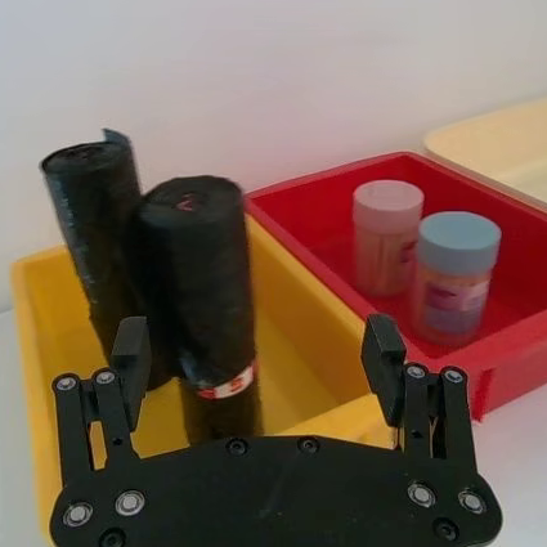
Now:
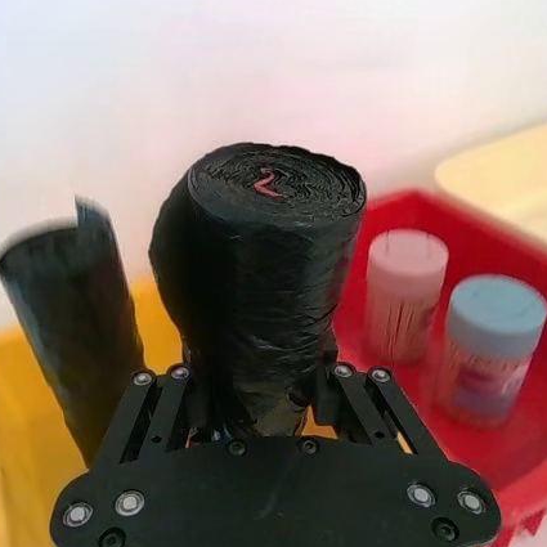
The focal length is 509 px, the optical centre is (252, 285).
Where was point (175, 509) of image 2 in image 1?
on the gripper
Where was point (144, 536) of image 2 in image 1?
on the gripper
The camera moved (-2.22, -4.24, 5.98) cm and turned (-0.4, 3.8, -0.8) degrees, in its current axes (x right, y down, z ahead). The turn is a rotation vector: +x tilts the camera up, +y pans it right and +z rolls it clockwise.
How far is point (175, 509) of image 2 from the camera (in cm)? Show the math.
In image 1: it moves with the camera, so can't triangulate
Estimated depth: about 10.2 cm
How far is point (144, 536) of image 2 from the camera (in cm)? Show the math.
In image 1: it moves with the camera, so can't triangulate
Estimated depth: about 9.6 cm
